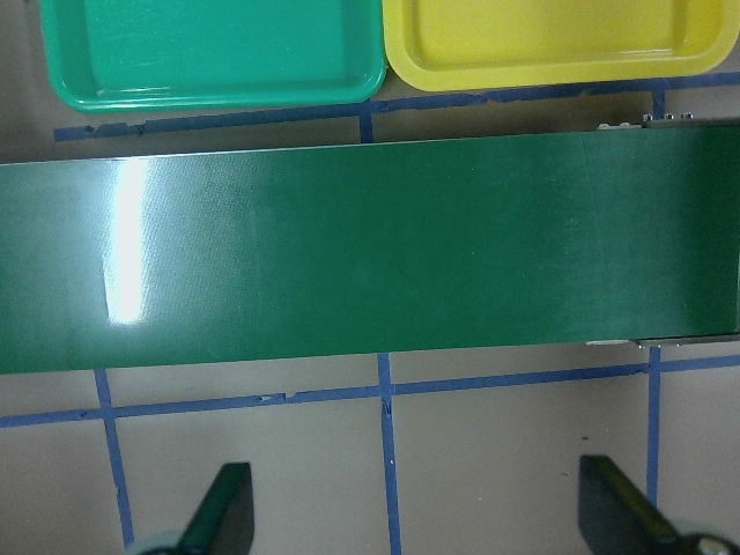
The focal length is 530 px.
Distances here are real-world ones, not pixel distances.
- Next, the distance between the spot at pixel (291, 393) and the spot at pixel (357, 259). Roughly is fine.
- roughly 159 mm
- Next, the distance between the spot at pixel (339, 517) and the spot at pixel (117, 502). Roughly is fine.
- roughly 204 mm
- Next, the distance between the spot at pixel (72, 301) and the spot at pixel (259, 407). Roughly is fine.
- roughly 176 mm
